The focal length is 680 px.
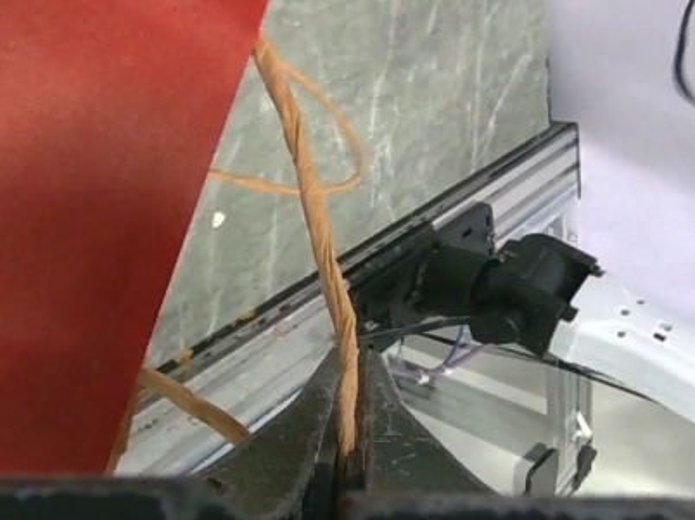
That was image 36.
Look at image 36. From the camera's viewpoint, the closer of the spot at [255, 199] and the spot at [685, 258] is the spot at [255, 199].
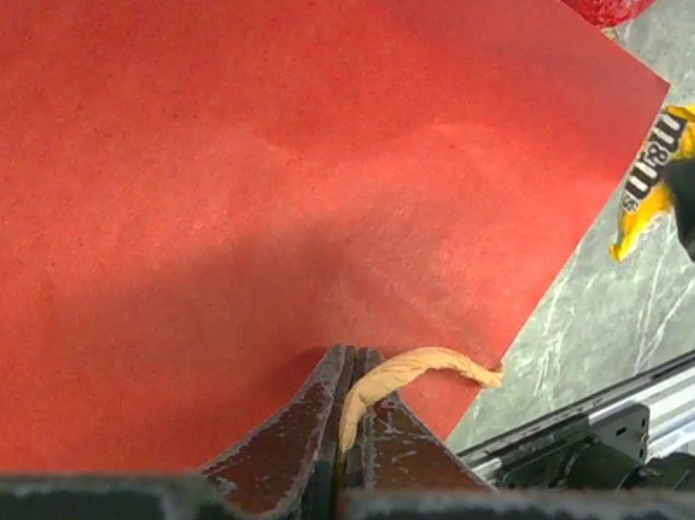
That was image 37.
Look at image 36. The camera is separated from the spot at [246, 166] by 0.451 m.
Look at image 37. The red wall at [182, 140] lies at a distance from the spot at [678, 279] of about 0.635 m.
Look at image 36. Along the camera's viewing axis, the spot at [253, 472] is 0.083 m out.
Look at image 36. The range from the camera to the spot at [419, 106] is 0.564 m.
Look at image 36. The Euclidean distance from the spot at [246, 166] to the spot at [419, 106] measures 0.182 m.
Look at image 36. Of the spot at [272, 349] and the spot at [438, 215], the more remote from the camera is the spot at [438, 215].
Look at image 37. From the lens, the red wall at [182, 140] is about 0.138 m away.
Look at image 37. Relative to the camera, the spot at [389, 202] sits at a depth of 0.150 m.
